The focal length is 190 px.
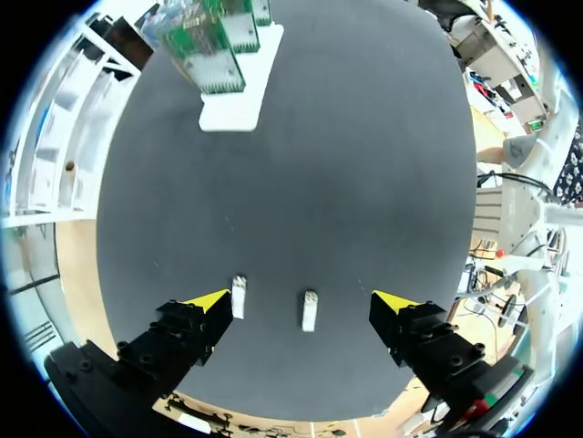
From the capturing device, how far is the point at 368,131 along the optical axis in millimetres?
220

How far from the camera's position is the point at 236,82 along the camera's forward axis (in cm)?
15.7

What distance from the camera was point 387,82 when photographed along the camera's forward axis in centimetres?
21.6

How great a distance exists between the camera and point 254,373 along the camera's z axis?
0.233 m

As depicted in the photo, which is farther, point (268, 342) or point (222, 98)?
point (268, 342)

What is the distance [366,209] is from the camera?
226mm

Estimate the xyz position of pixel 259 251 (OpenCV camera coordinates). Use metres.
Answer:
(-0.049, 0.034, 0.224)

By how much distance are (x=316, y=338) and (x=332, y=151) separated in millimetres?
248

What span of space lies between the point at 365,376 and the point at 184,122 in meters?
0.499

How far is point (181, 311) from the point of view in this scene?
6.4 centimetres

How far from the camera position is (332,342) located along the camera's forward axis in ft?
0.769

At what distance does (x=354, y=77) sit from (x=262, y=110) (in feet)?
0.482

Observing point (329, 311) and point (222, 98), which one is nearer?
point (222, 98)

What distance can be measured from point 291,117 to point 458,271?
1.161 feet

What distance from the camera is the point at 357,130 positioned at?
220 millimetres

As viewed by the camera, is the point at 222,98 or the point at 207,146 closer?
the point at 222,98

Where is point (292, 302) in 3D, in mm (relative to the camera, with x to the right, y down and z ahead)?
(-10, 101, 229)

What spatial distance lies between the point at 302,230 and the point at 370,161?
0.122 metres

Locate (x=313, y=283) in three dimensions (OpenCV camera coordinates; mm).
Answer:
(16, 74, 229)

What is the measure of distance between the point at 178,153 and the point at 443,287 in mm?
450

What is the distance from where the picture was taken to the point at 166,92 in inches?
8.03
